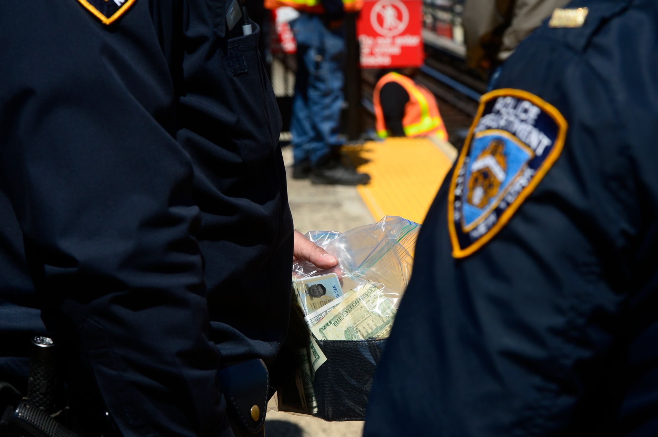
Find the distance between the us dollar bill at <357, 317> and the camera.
1094 millimetres
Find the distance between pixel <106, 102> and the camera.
870 millimetres
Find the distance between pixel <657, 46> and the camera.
788 millimetres
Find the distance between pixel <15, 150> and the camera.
868 millimetres
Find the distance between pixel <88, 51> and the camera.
866 millimetres
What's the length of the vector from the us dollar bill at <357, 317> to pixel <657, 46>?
462 millimetres
